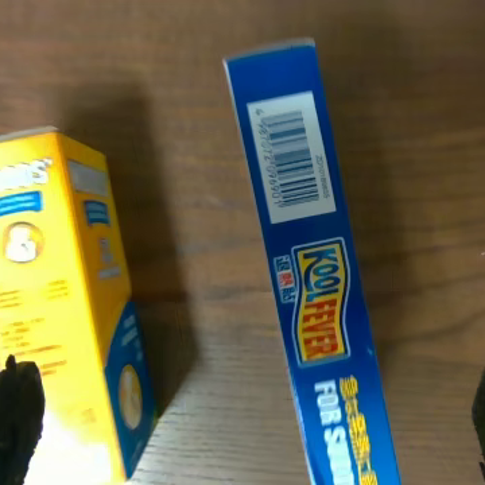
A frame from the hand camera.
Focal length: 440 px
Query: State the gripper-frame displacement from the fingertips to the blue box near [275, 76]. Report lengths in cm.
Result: Right by 0.5 centimetres, up by 6.2 centimetres, forward by 5.8 centimetres
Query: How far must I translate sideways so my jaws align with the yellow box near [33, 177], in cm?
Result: Left by 8.6 centimetres
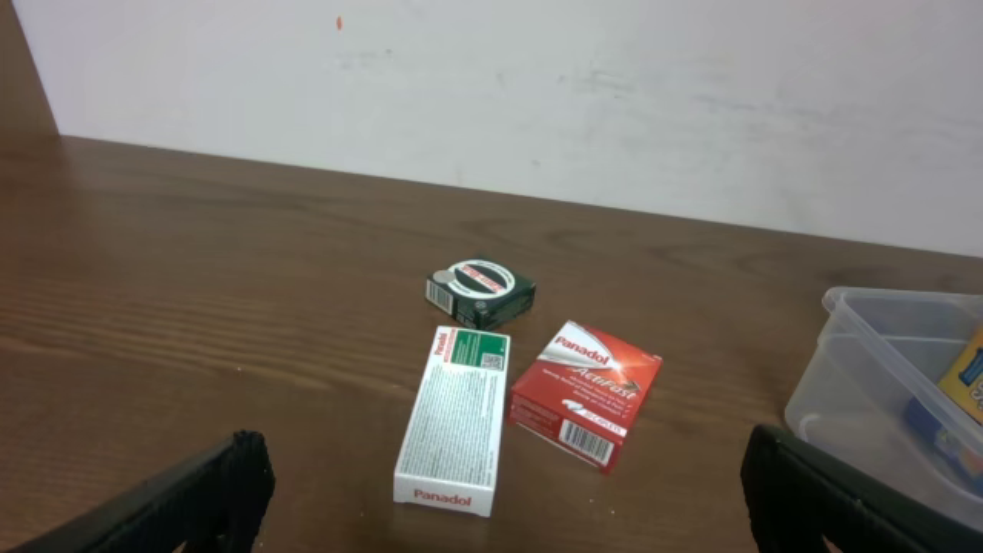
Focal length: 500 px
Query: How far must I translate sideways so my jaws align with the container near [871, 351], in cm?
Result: Right by 19.3 centimetres
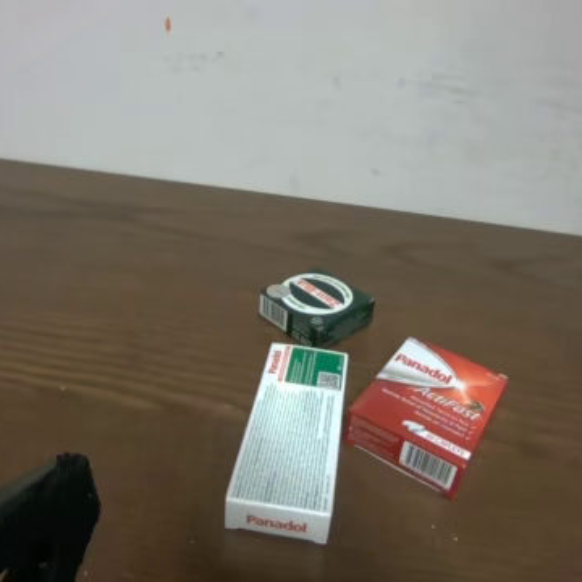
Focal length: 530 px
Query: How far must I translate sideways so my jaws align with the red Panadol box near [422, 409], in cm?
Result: Right by 5.2 centimetres
